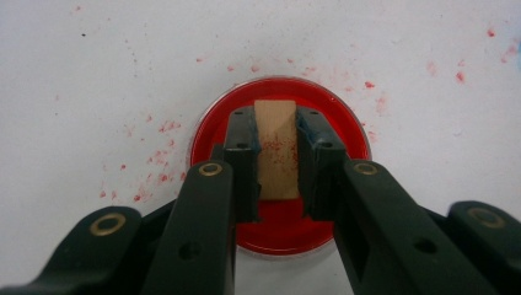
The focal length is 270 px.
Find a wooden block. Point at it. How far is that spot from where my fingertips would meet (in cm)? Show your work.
Where the fingertips would meet: at (272, 136), depth ≈ 10.8 cm
Wooden block: at (277, 161), depth ≈ 10.0 cm
Forward = object depth - fingertip depth = 10.0 - 10.8 = -0.8 cm
Right of the fingertips ≈ 0.1 cm
Down from the fingertips ≈ 1.0 cm
Distance = √(forward² + right² + down²) = √((-0.8)² + 0.1² + 1.0²) = 1.3 cm
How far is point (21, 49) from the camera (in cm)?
13.7
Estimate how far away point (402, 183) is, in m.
0.12
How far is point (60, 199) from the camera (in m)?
0.12
